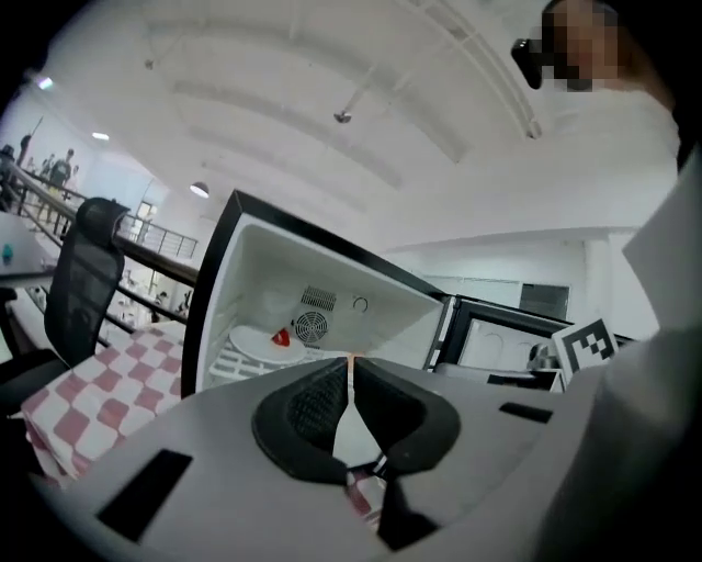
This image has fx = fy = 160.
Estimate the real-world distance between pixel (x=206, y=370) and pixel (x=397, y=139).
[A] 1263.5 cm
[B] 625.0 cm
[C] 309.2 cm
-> [C]
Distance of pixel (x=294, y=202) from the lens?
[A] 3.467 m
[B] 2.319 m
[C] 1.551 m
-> [A]
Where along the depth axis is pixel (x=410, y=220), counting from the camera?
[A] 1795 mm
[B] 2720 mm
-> [B]
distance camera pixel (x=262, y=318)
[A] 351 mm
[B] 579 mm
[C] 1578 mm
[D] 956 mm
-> [A]
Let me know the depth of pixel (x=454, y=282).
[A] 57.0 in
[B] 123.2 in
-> [B]
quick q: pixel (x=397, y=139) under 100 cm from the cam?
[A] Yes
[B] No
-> [B]
